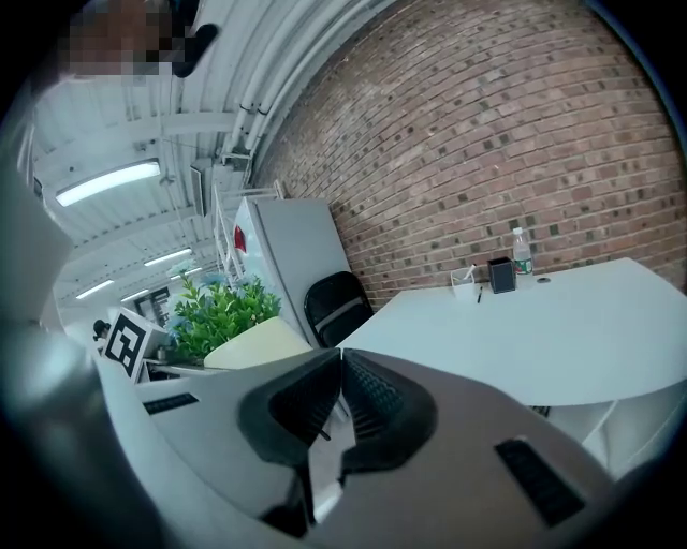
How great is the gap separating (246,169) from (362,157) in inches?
66.02

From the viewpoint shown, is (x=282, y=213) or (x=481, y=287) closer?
(x=481, y=287)

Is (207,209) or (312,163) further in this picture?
(207,209)

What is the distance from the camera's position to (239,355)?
0.12 m

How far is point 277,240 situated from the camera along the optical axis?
0.80m

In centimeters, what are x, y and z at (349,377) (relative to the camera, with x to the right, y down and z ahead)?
(0.3, 7.1, 9.6)

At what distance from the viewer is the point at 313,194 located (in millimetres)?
1247

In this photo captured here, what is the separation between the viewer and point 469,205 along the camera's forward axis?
0.59 m

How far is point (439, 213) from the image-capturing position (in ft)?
2.28

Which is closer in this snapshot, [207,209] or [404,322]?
[404,322]

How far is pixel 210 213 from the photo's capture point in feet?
8.05

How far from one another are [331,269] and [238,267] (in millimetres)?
755

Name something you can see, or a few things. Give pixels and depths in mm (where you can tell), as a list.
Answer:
- dark holder [500,275]
- bottle [522,250]
- table [537,332]
- brick wall [515,129]
- cup [464,284]: 578 mm

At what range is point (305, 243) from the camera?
2.988 ft

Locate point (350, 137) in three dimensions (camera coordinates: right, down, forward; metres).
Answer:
(0.038, -0.836, 0.853)

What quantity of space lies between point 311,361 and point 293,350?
0.09 meters

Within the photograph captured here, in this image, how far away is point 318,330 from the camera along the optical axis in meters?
0.81

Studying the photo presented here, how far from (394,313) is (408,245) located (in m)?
0.39
